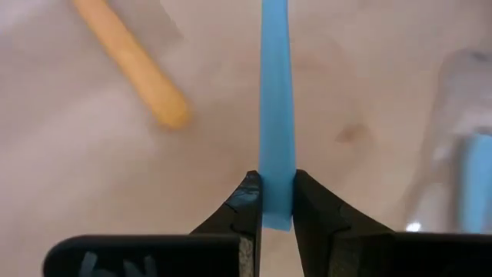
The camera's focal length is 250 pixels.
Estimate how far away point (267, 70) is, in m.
0.096
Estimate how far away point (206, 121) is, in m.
0.152
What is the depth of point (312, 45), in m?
0.168
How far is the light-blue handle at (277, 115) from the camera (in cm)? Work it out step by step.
Actual span ≈ 1.3 cm
Endpoints: (260, 115), (293, 115)
Apparent span = 293 − 260 = 33 px
Depth = focal length × actual span / apparent span = 250 × 1.3 / 33 = 9.8 cm
